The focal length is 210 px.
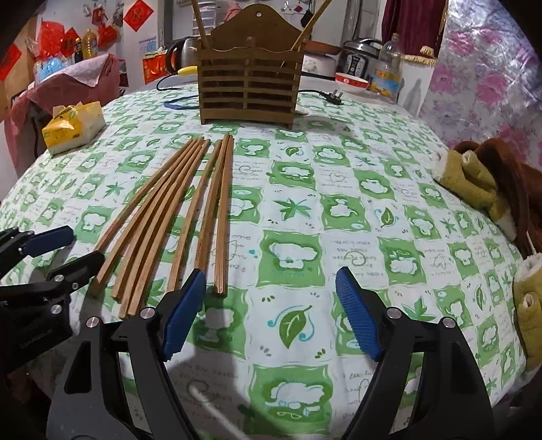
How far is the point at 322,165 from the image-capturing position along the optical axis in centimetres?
22.2

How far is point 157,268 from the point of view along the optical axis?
0.410 feet

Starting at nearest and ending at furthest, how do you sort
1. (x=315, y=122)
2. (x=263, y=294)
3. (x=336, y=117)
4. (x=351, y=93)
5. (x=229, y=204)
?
(x=263, y=294) < (x=229, y=204) < (x=315, y=122) < (x=336, y=117) < (x=351, y=93)

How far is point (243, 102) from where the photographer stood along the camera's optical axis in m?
0.26

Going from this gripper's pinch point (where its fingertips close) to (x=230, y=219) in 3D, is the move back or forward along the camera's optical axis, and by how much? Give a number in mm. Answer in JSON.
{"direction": "forward", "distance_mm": 31}

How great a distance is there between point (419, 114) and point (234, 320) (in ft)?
2.74

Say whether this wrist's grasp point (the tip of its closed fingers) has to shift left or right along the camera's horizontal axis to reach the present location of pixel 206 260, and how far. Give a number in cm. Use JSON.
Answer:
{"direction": "left", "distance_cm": 4.5}

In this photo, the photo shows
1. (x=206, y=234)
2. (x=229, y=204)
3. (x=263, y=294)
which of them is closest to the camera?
(x=263, y=294)

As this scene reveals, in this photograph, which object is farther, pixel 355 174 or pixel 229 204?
pixel 355 174

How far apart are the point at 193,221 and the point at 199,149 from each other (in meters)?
0.11

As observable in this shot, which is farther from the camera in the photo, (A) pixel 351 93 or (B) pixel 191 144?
(A) pixel 351 93

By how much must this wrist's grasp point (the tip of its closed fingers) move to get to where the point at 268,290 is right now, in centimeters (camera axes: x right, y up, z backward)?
(-0.3, -0.9, 0.6)

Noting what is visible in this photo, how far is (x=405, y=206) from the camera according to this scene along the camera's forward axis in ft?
0.61

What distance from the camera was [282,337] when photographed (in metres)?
0.10

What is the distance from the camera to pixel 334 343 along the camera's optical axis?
100 millimetres

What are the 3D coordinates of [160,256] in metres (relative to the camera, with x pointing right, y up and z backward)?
(-0.079, -0.028, -0.132)

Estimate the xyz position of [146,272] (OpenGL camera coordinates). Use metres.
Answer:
(-0.084, -0.038, -0.118)

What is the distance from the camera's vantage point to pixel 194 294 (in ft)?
0.31

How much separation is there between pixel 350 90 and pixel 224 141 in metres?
0.57

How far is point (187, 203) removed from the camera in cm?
17.0

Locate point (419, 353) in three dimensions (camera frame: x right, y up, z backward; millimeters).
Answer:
(99, -92, -90)

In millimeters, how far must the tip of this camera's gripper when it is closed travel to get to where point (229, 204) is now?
72

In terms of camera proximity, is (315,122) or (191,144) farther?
(315,122)

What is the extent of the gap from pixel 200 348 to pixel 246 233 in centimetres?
8.7

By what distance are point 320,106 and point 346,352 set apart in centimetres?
42.6

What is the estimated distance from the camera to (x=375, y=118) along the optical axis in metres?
0.38
